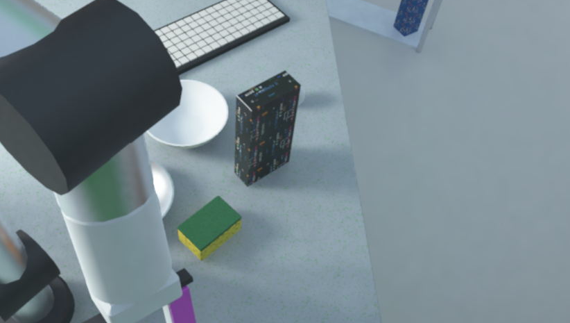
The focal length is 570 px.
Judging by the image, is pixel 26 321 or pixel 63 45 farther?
pixel 26 321

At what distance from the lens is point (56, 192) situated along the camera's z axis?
32.1 centimetres

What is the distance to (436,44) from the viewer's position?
2.205 meters

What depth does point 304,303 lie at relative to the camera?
34.11 inches

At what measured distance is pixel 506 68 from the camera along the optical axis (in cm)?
215.9

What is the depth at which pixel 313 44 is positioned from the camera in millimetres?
1213

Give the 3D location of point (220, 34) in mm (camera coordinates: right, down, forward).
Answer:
(-134, -266, 1183)

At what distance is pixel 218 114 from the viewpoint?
104.5 centimetres

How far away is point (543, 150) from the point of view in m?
1.931

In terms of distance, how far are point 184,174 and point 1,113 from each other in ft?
2.288

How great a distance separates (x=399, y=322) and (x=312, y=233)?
0.714 m

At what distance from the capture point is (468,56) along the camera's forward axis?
2180 millimetres

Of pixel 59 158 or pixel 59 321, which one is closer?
pixel 59 158

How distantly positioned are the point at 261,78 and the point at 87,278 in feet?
2.632

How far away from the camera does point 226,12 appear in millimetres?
1224

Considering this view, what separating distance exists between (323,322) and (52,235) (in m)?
0.448

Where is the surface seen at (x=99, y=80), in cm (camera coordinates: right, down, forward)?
(-9.6, -4.2, 29.2)

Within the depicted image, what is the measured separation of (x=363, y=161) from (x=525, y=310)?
0.642 m

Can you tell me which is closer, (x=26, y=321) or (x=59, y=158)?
(x=59, y=158)

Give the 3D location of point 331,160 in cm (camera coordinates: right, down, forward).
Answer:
(8.4, -0.3, 103.3)

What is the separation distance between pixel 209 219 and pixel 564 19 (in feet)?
6.801
